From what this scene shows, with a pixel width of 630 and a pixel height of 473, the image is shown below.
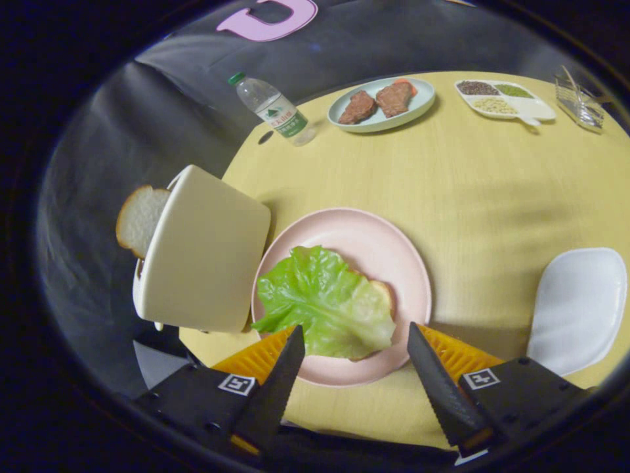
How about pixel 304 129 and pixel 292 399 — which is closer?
pixel 292 399

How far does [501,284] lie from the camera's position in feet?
0.451

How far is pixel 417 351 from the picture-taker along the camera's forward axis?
108 mm

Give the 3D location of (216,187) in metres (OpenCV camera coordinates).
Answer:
(-0.138, -0.076, 0.269)

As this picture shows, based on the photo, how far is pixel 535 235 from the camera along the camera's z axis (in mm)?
127

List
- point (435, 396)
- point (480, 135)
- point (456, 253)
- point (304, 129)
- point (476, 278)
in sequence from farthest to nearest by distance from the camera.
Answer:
point (304, 129), point (480, 135), point (456, 253), point (476, 278), point (435, 396)

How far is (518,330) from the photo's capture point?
108mm

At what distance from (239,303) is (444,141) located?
393 mm

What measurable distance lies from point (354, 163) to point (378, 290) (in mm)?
221

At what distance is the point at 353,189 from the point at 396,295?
174 mm

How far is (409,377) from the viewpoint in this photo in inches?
6.03

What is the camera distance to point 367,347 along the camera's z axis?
0.166 m

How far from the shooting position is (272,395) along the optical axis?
7.0 cm

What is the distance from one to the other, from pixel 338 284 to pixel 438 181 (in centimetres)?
17.8

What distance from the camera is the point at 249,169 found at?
1.704 feet

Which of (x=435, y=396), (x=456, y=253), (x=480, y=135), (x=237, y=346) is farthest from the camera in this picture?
(x=237, y=346)

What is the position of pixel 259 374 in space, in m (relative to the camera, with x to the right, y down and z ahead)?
(-0.031, 0.074, 0.081)

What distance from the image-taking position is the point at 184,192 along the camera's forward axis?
8.94 inches

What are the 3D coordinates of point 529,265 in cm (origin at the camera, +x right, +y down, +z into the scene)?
(19.7, 2.9, 12.4)

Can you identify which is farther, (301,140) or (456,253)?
(301,140)

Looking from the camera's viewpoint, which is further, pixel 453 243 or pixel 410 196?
pixel 410 196

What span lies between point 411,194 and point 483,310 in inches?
6.63

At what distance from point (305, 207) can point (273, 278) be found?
14.2 centimetres
